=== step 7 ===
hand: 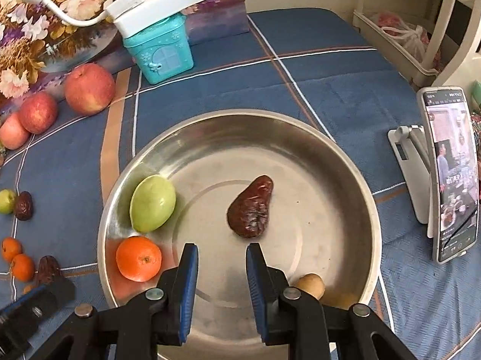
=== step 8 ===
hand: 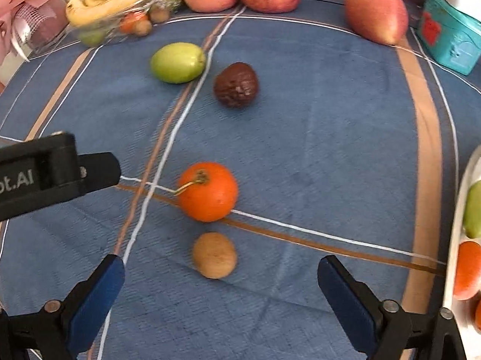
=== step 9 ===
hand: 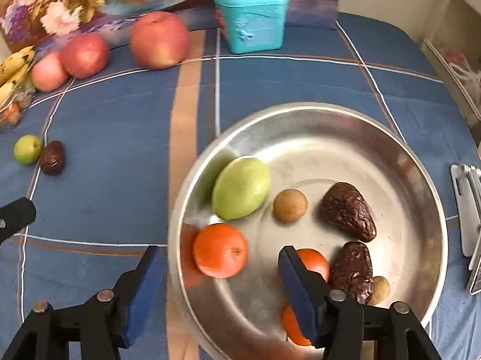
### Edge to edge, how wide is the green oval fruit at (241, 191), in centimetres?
3.8 centimeters.

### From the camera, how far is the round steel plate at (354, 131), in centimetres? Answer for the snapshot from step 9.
17.7 centimeters.

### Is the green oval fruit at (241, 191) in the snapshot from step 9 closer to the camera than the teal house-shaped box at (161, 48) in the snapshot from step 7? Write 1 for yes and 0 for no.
1

